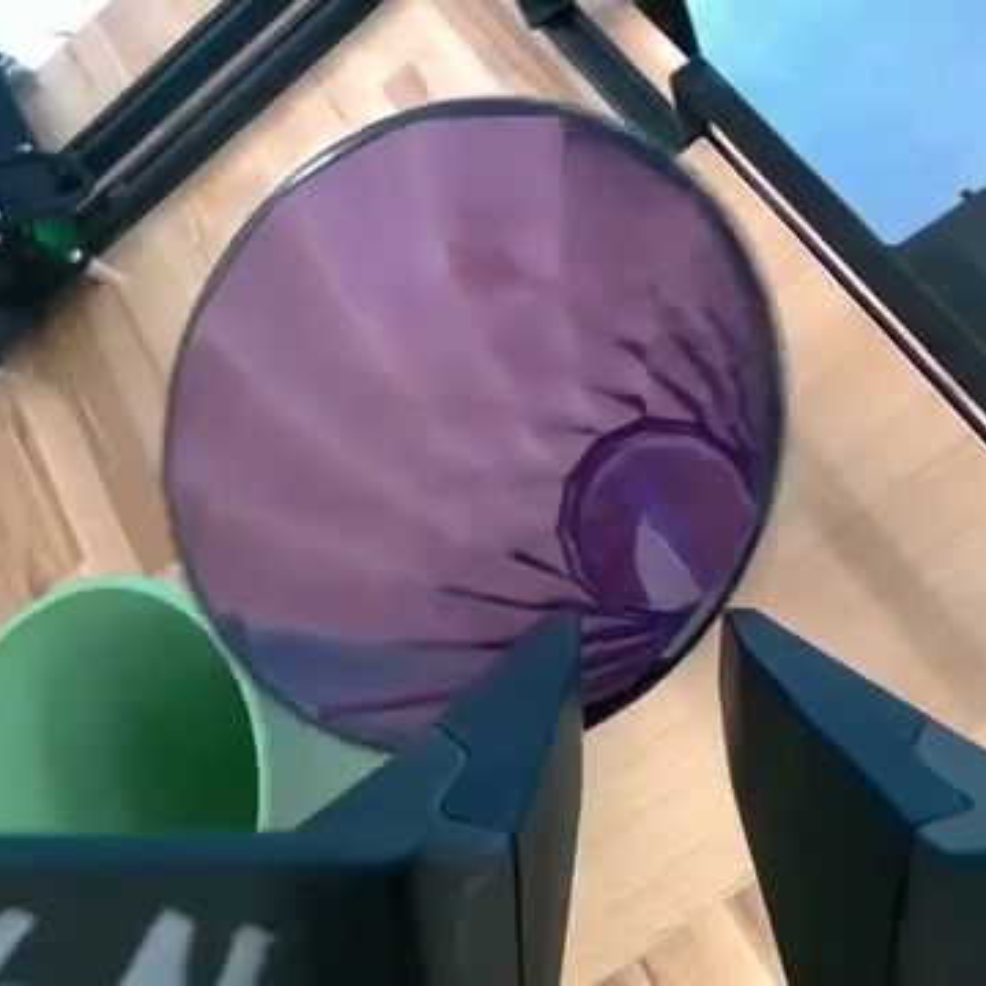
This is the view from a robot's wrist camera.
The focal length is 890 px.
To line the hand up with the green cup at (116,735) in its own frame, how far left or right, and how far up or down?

0.121 meters left, 0.072 meters down

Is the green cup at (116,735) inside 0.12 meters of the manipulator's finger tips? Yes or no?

No

